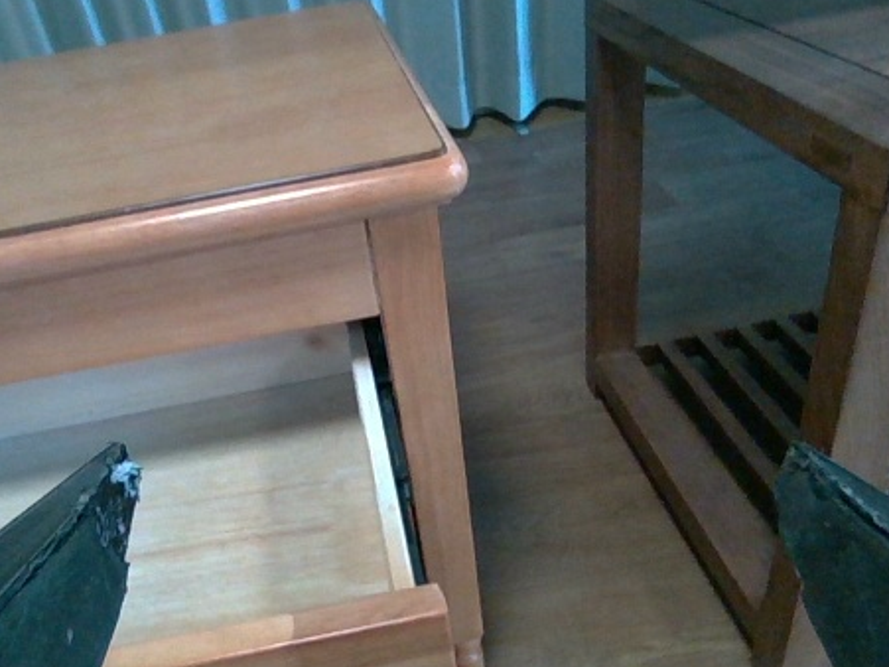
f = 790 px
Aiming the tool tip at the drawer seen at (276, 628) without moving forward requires 4.4 centimeters to the left and 17.8 centimeters down.
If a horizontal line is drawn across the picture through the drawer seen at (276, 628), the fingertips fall above it.
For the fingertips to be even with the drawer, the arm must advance 10.7 centimeters.
